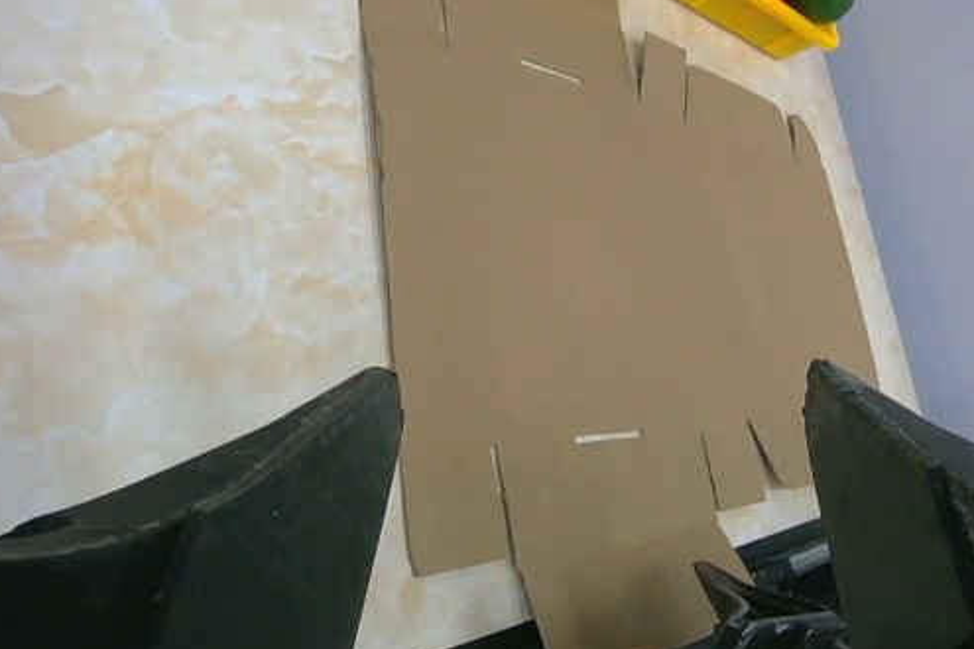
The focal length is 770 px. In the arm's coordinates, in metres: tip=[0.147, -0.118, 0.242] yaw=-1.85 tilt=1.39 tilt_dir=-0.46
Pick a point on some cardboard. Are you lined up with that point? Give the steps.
Cardboard: pixel (616, 254)
Where the gripper would land if lowered straight down: (187, 514)
Offset right in the image: about 0.238 m
Offset up in the image: about 0.203 m
Image right, in the arm's axes = (cos(yaw), sin(yaw)) = (cos(-1.85), sin(-1.85)) = (-0.276, -0.961)
Image up, in the arm's axes = (-sin(yaw), cos(yaw)) = (0.961, -0.276)
Move = offset right * image right + offset up * image up = 0.238 * (-0.276, -0.961) + 0.203 * (0.961, -0.276) = (0.129, -0.285) m
Target = tip + move = (0.147, -0.118) + (0.129, -0.285) = (0.276, -0.403) m
Distance to move = sqrt(0.129^2 + (-0.285)^2) = 0.313 m
Lined up (within 0.02 m)? 0.313 >= 0.02, so no
